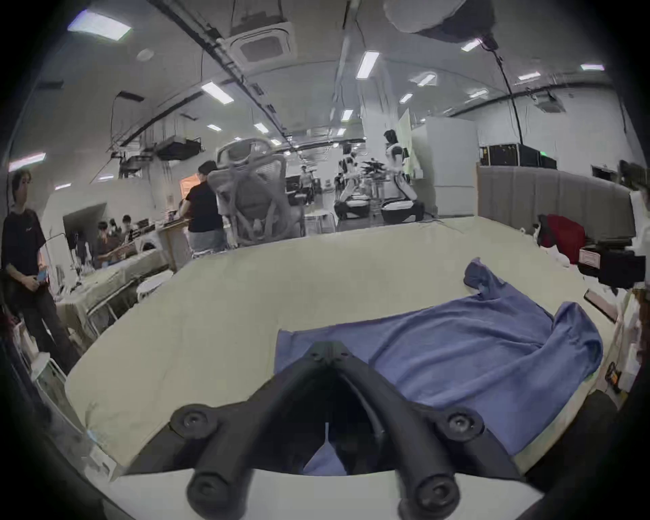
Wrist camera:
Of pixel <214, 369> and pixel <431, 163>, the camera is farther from pixel <431, 163>.
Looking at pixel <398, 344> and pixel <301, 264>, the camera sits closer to pixel <398, 344>.
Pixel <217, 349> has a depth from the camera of 348 mm.
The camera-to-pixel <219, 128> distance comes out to 5373 mm.
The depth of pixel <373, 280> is 538 mm.
